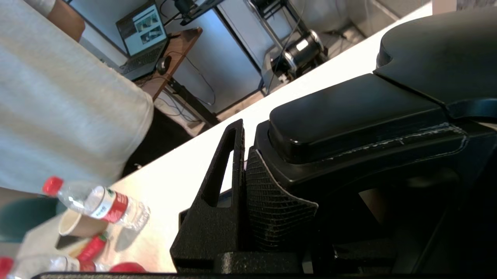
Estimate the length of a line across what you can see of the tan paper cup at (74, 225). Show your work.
Actual span ≈ 9.7 cm
Edges: (59, 220), (99, 233)
Apparent span = √((99 - 59)² + (233 - 220)²) = 42 px
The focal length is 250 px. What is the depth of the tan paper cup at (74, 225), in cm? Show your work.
Depth = focal length × actual span / apparent span = 250 × 9.7 / 42 = 57.7 cm
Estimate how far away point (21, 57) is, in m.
0.52
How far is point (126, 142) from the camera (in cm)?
73.3
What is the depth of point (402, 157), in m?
0.07
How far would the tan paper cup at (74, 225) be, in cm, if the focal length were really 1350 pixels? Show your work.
Depth = focal length × actual span / apparent span = 1350 × 9.7 / 42 = 311.8 cm
